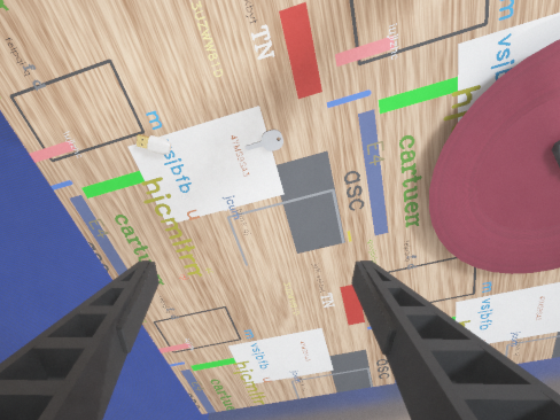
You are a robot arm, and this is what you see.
the key at [269, 141] vert. offset from the gripper's centerline, wrist cam:
1 centimetre up
end-effector offset to the plug at [154, 144]:
10 centimetres left; 1 centimetre up; 17 centimetres forward
TCP move to the spot at [245, 352] (L/R, U/D, F/B):
1 centimetre left; 33 centimetres down; 18 centimetres forward
